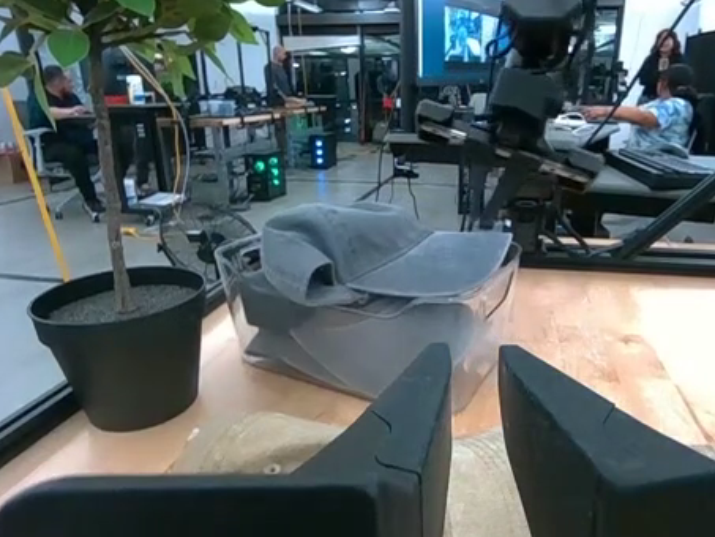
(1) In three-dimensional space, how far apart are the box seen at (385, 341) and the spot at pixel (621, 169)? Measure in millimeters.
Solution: 905 millimeters
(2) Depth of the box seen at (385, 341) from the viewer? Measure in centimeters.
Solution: 37.8 centimeters
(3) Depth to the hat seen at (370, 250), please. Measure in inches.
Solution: 17.3 inches
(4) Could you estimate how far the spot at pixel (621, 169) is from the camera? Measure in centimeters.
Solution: 104.6 centimeters
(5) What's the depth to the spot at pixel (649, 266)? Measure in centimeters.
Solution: 67.9 centimeters
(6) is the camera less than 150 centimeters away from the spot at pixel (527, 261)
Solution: yes
